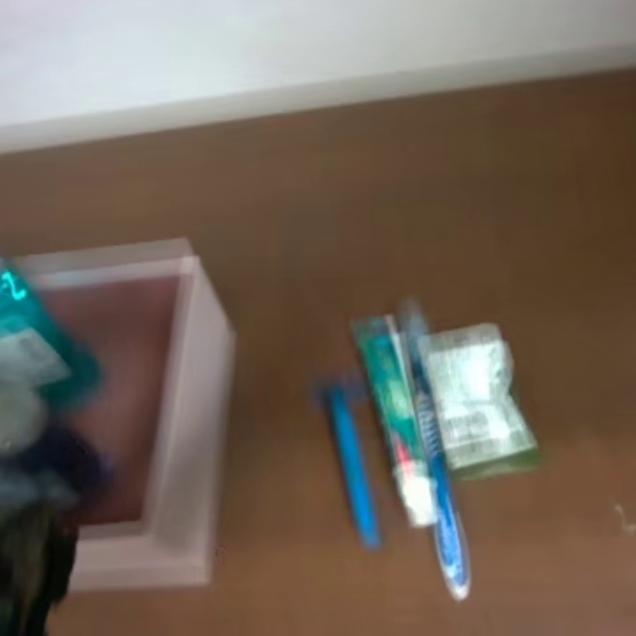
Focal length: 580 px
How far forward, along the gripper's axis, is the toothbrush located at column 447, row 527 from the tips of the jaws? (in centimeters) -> 18 cm
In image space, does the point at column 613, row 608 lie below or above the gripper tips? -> below
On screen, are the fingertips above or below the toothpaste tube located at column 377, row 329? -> below
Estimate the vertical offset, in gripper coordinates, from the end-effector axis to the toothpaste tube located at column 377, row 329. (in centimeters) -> down: 12 cm
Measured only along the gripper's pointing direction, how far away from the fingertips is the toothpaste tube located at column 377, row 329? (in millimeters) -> 330 mm
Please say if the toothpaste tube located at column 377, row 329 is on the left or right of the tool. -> right
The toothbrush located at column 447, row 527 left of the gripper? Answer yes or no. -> no
